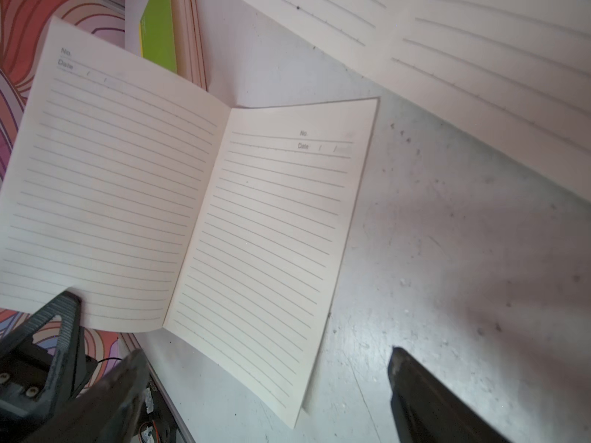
Aligning the TCP with the notebook located at [195, 192] requires a shift to the left.
Along the tool axis, the notebook located at [195, 192] sits beyond the tool tip by 16.9 centimetres.
